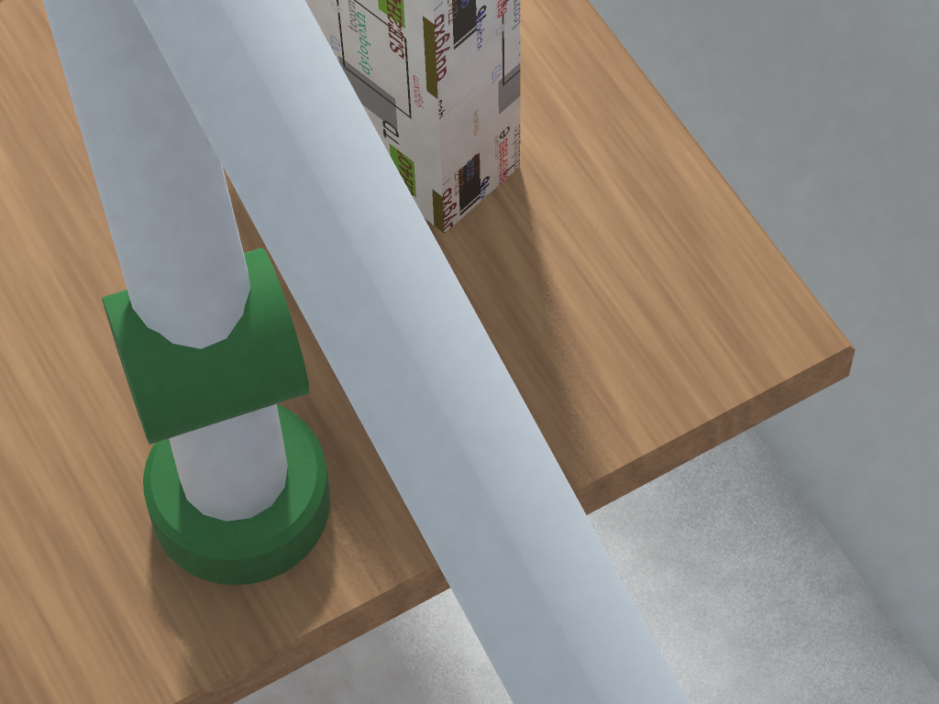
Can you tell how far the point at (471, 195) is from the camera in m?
1.205 meters
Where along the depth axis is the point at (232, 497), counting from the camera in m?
1.073 meters
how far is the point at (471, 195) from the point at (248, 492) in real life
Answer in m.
0.217 meters
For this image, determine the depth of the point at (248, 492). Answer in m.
1.073 meters
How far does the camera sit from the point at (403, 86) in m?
1.129 meters
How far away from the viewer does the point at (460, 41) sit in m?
1.092 meters
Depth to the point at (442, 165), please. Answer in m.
1.158 meters
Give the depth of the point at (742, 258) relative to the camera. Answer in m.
1.199 meters
